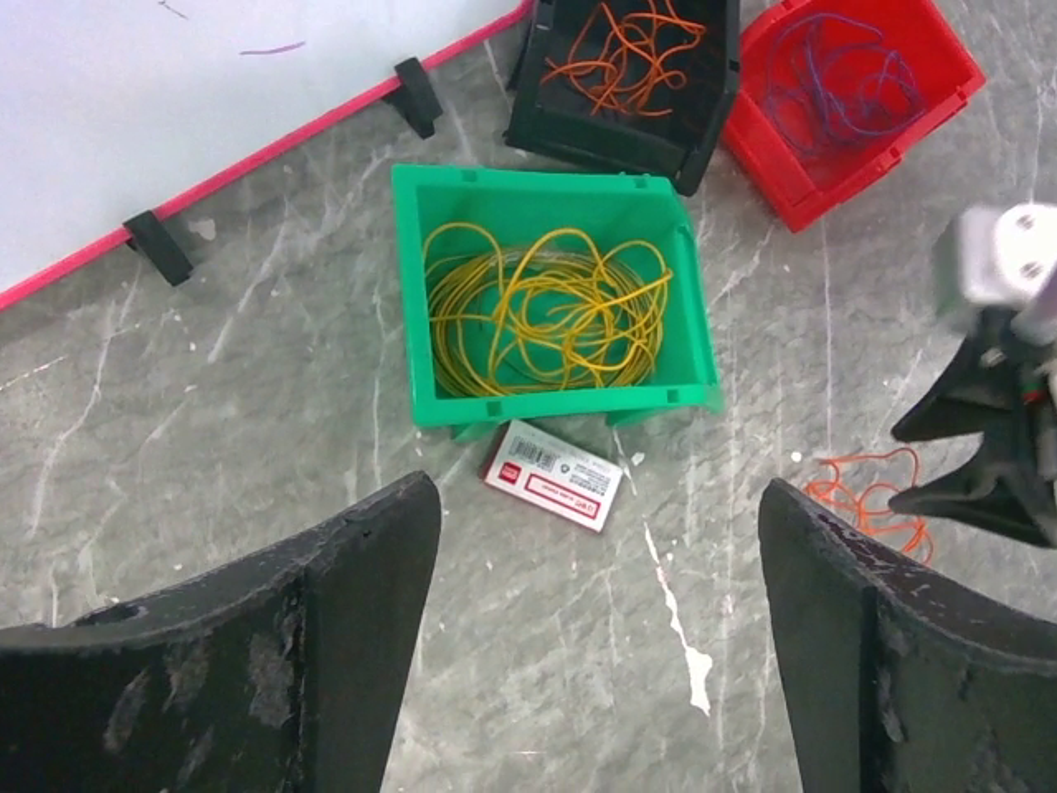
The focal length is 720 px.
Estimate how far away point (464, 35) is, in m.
0.388
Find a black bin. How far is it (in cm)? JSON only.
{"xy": [702, 116], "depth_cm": 42.6}
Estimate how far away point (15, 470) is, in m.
0.310
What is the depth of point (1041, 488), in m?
0.274
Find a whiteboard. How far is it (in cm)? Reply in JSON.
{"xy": [126, 99], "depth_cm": 30.4}
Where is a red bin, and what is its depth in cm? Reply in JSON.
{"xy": [935, 66], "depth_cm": 50.4}
